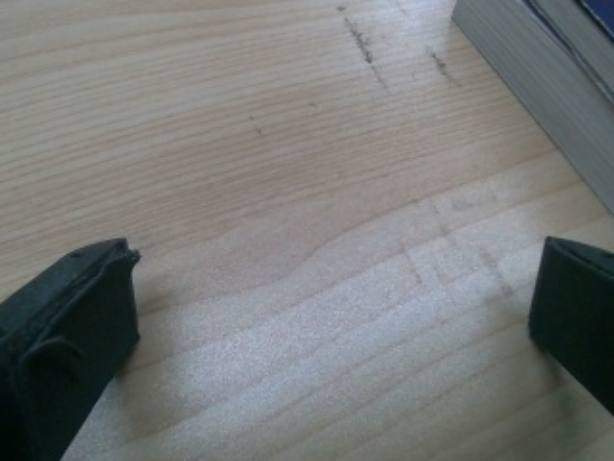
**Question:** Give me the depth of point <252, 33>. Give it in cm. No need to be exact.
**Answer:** 14

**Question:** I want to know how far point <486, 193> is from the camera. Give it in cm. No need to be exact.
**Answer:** 12

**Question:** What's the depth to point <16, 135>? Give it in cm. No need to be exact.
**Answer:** 12

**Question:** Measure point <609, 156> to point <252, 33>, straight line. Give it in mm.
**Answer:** 112

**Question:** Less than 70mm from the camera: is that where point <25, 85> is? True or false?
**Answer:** false

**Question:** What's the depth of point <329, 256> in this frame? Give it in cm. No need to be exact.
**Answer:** 11

